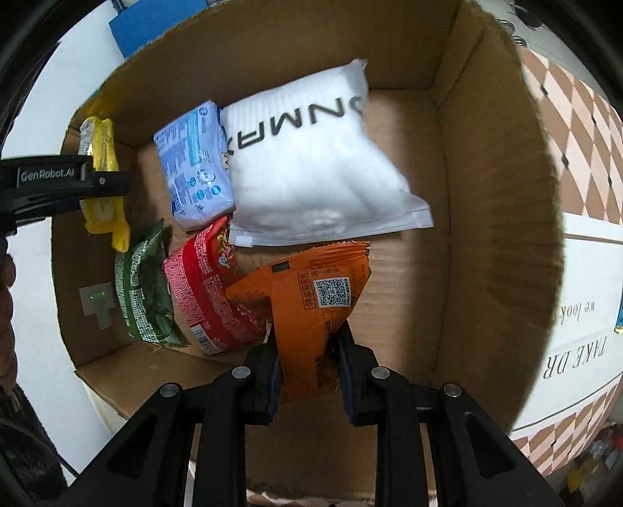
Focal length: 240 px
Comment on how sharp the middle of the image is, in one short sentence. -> The middle of the image is fairly sharp, with the packets clearly visible.
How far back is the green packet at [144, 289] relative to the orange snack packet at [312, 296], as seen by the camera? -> Approximately 0.063 metres
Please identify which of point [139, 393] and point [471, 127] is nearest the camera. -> Point [471, 127]
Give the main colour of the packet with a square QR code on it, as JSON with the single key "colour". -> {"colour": "orange"}
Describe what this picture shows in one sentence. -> A black gripper reaches into an open cardboard box holding several colourful packets and a white plastic package, while another black gripper at the left holds a yellow packet.
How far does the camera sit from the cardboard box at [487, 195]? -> Approximately 0.096 metres
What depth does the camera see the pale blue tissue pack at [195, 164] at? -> Approximately 0.137 metres
